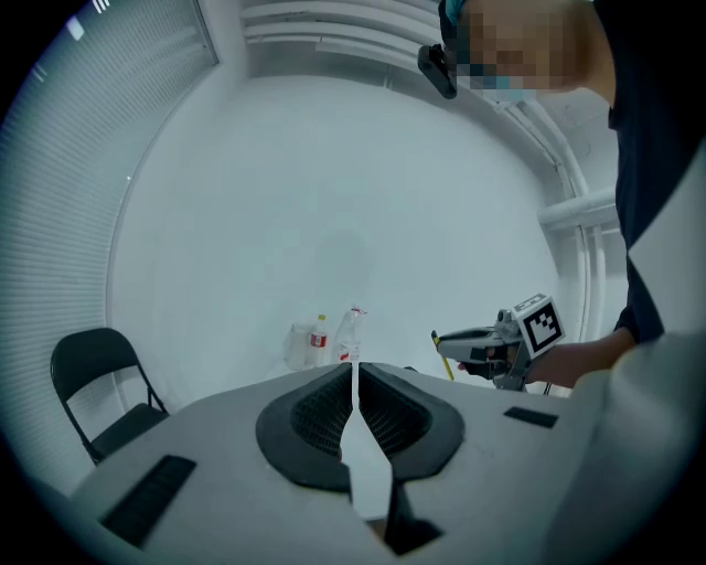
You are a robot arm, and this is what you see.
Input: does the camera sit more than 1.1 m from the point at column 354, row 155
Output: Nope.
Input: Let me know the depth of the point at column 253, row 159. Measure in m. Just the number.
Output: 0.692
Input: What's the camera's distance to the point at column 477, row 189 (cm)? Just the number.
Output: 91.9
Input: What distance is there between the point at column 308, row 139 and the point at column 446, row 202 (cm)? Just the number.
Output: 87.1
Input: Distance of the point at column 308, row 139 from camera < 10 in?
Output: Nope.
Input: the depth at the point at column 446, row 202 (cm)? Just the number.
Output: 85.7
